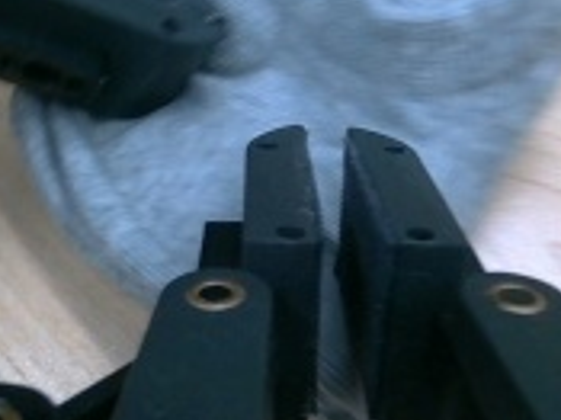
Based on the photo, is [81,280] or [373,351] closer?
[373,351]

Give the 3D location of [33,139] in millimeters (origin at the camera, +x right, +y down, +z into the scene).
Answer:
(-39, -11, 109)

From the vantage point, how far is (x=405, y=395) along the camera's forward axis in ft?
0.259

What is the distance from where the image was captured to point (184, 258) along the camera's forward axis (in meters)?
0.097

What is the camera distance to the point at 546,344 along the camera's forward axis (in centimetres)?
6.3

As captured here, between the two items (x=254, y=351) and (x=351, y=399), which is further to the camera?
(x=351, y=399)

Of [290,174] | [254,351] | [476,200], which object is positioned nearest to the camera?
[254,351]

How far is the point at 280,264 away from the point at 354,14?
0.138 ft

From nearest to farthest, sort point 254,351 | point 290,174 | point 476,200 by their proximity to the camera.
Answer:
point 254,351 < point 290,174 < point 476,200

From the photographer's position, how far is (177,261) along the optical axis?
3.81 inches

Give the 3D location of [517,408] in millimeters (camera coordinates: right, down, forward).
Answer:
(19, 16, 57)

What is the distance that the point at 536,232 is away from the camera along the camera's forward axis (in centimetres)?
12.4

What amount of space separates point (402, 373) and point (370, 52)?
0.149 ft

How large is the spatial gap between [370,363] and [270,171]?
2.5cm

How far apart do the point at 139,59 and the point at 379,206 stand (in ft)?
0.138

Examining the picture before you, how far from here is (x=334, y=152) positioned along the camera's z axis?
0.339 feet

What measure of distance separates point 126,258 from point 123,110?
0.023 metres

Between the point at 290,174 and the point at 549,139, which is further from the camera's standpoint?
the point at 549,139

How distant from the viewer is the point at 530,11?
95 mm

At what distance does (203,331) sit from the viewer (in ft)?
0.214

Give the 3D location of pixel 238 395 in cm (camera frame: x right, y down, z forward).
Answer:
(-0.3, 1.5, 5.7)

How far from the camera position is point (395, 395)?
3.11 inches
